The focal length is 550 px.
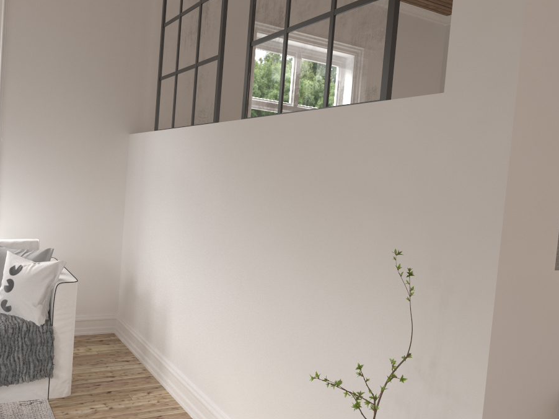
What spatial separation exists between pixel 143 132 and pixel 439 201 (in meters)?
2.80

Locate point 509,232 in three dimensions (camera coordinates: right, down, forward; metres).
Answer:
(0.56, 0.06, 1.35)

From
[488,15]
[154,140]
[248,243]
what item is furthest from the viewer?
[154,140]

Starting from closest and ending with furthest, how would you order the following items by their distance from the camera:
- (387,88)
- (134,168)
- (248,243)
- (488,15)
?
(488,15), (387,88), (248,243), (134,168)

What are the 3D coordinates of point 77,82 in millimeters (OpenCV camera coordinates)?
(-1455, -914, 3959)

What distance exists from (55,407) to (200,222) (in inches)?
47.9

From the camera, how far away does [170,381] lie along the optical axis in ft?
10.4

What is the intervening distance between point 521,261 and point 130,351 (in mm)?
3059

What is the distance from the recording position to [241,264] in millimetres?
2497

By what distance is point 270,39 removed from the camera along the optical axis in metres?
2.60

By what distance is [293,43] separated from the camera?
2.43 m

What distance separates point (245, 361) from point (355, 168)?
108 cm

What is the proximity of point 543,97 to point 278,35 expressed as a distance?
1.44m

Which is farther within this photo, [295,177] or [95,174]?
[95,174]

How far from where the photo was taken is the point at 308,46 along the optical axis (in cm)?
232

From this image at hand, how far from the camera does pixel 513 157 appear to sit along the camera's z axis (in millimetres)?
1331

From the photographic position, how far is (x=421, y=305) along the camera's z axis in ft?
5.06

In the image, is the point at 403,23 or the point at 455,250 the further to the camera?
the point at 403,23

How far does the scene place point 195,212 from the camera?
9.80 ft

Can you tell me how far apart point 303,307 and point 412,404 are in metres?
0.60

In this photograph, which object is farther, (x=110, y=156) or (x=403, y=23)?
(x=403, y=23)

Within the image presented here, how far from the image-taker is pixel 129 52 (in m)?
4.13

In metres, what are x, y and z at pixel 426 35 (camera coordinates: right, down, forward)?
(1.50, -1.77, 5.64)
